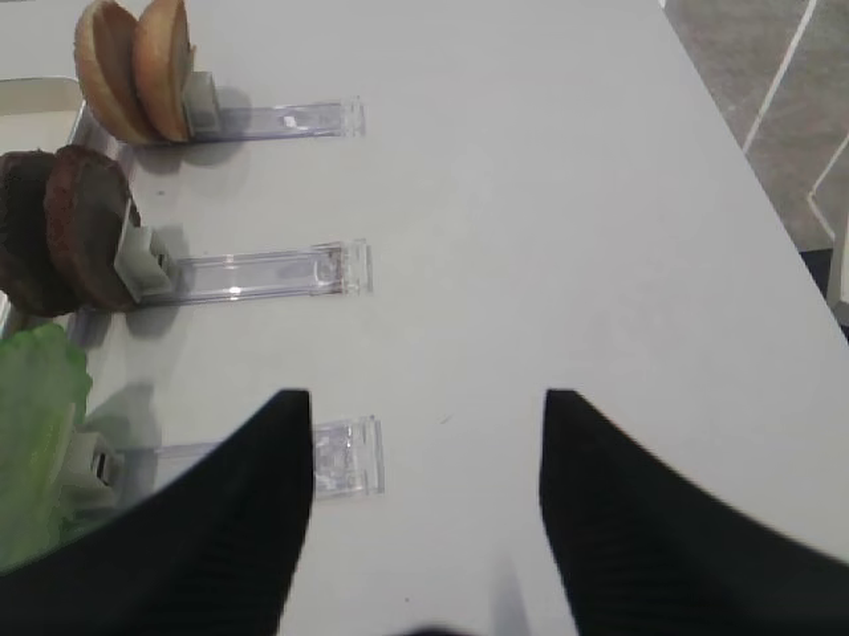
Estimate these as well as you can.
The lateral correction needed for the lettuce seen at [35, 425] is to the left.
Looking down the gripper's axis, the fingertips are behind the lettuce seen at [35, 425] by 12.3 centimetres.
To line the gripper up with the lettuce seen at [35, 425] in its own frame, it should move 15.8 centimetres left and 7.7 centimetres down.
